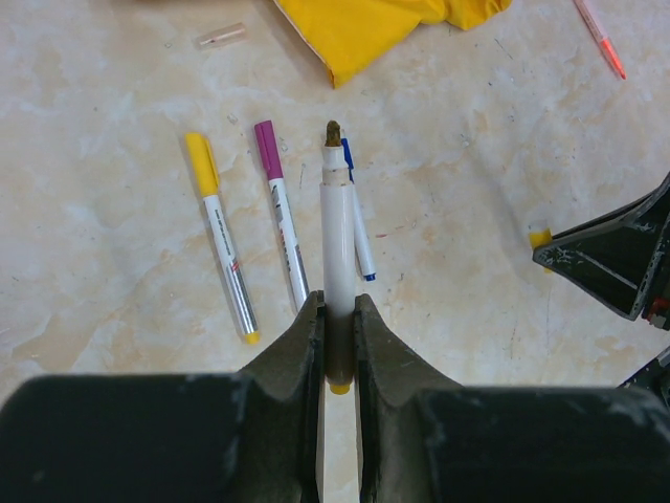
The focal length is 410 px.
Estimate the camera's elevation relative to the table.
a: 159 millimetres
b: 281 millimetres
b

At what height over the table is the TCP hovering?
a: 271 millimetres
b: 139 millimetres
b

